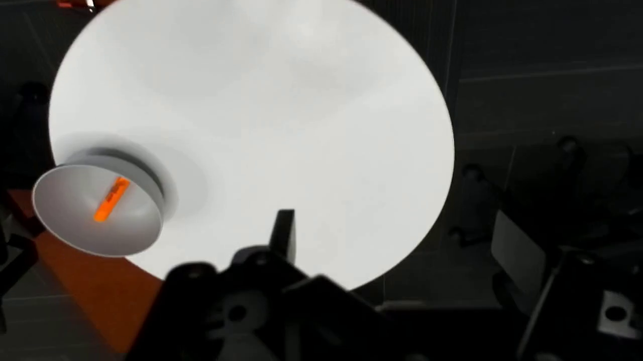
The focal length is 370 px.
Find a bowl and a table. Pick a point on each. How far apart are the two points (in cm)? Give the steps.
Bowl: pixel (61, 200), depth ~ 54.9 cm
Table: pixel (277, 125), depth ~ 52.5 cm
Difference across the image ~ 34.3 cm
Depth difference = 54.9 - 52.5 = 2.4 cm
Straight-line distance = sqrt(difference across the image**2 + depth difference**2) = sqrt(34.3**2 + 2.4**2) = 34.4 cm
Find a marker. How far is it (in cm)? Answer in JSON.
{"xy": [111, 199], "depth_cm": 56.4}
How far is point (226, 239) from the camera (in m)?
0.659
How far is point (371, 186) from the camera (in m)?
0.596
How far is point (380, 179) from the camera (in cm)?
58.9
